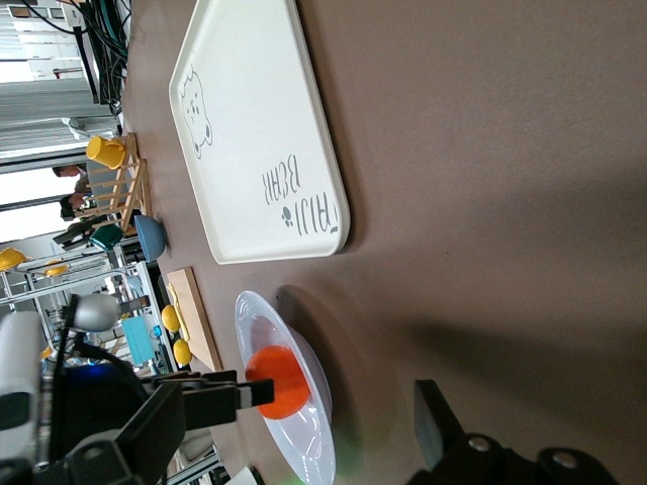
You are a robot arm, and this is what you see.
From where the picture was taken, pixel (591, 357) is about sixteen centimetres away.
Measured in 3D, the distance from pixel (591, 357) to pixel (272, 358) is thirty centimetres.
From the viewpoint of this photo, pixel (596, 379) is sixteen centimetres away.
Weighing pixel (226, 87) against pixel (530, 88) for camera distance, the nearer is pixel (530, 88).
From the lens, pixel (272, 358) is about forty centimetres away.
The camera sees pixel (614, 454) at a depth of sixteen centimetres.
